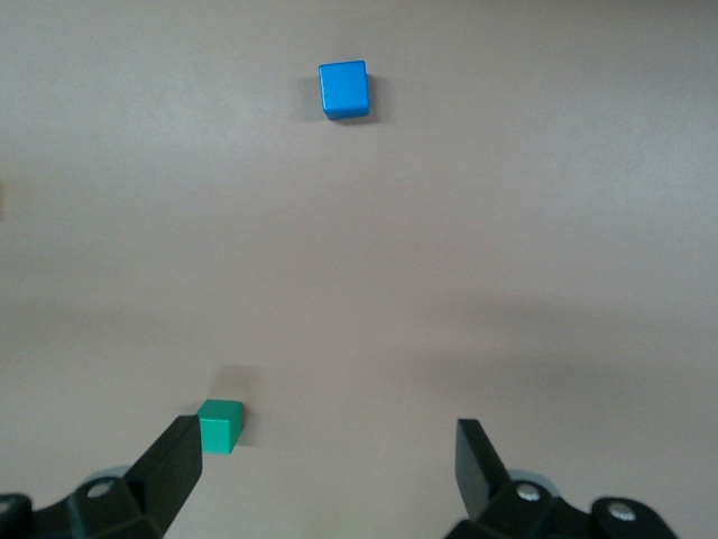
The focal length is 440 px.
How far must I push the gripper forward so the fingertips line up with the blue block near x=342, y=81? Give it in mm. 329 millimeters
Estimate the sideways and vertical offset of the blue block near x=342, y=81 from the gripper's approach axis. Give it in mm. 7 millimeters left, then 227 millimeters up
